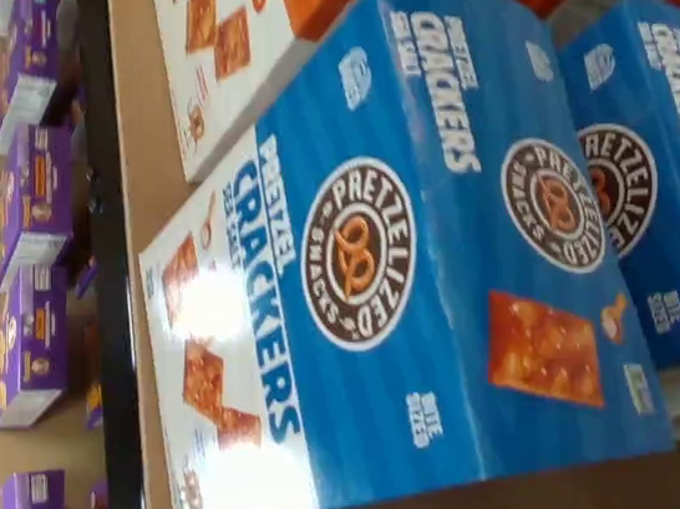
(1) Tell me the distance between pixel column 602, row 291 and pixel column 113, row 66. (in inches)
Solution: 12.4 inches
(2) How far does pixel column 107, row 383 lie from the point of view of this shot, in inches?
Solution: 15.7 inches
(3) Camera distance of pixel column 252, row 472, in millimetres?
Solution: 270 millimetres
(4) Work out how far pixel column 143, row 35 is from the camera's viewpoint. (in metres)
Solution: 0.439 metres
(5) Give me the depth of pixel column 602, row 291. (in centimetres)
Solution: 20.8 centimetres
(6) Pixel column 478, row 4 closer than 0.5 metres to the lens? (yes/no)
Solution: Yes
